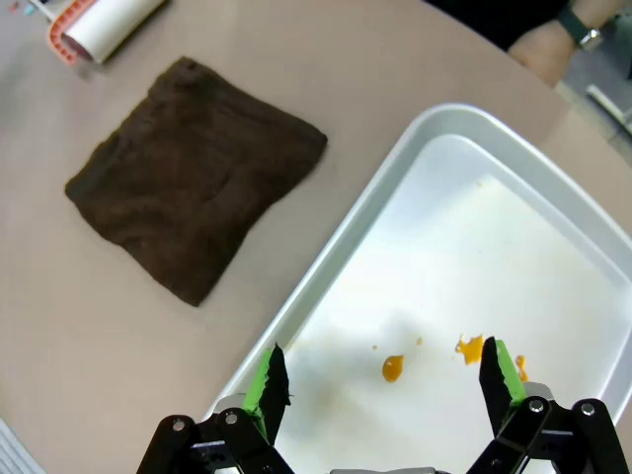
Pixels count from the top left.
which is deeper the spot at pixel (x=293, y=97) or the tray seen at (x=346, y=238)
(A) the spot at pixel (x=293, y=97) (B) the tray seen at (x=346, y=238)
A
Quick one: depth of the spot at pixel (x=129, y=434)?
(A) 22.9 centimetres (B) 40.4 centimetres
A
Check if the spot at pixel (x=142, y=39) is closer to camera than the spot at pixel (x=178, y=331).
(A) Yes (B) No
B
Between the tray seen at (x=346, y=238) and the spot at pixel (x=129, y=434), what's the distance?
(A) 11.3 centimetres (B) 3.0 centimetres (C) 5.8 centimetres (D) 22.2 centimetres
D
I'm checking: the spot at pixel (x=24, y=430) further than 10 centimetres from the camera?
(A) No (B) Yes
B
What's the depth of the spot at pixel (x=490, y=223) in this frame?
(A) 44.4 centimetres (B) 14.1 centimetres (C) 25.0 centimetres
C
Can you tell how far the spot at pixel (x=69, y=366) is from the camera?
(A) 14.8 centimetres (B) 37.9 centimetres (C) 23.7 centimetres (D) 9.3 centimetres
C
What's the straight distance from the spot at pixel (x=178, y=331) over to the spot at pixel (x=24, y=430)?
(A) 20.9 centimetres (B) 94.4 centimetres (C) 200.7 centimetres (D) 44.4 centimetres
A
